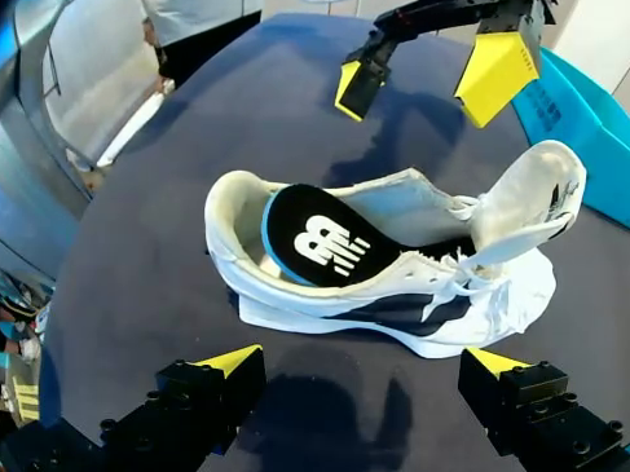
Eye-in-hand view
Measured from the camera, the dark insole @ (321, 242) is 15.9 cm away.
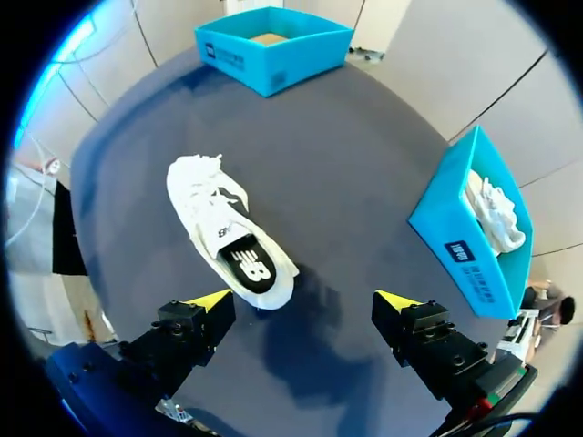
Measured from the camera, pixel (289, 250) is 30.7 cm away.
